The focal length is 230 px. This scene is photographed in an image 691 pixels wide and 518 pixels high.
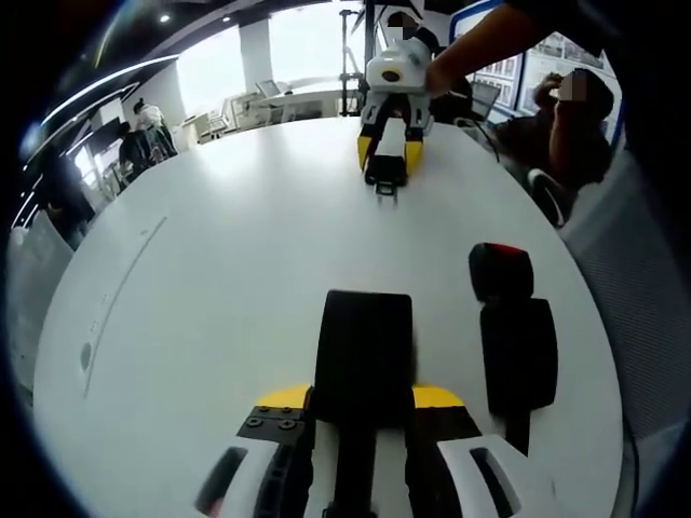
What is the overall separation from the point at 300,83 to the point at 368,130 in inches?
146.12

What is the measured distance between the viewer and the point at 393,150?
0.33m

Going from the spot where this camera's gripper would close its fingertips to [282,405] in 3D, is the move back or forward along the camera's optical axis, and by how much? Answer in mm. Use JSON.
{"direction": "back", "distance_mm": 34}

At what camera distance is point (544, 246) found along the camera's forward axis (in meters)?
0.19

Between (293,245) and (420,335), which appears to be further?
(293,245)

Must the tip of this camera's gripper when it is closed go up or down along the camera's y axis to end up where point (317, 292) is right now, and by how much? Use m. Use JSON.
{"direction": "up", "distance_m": 0.046}

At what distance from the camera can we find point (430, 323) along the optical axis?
5.66 inches

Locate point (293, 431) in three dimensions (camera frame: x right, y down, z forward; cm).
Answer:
(-2.3, 5.6, 6.6)

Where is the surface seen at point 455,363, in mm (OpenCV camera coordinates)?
(62, 54, 126)

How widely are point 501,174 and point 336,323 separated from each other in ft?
1.19

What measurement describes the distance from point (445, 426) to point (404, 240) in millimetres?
153

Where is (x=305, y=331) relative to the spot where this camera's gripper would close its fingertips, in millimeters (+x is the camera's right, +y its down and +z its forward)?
(-37, -22, 27)

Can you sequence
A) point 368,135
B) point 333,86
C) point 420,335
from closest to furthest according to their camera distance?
point 420,335 < point 368,135 < point 333,86

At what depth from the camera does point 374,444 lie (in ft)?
0.32

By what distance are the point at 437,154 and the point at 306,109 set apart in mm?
2083

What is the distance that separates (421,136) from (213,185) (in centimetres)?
31.2

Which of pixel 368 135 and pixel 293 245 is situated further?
pixel 368 135

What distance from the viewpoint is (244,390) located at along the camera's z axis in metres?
0.12

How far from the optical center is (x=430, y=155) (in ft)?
1.03

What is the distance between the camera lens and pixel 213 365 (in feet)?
0.41

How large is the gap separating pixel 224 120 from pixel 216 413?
367.5cm

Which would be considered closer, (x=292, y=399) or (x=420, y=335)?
(x=292, y=399)

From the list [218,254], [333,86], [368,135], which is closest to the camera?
[218,254]

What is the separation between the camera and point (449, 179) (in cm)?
26.4

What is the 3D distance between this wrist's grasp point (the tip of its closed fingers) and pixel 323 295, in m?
0.07

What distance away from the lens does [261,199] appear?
0.24 metres

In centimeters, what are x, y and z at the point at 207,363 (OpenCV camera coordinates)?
(-10.3, 6.1, 12.6)
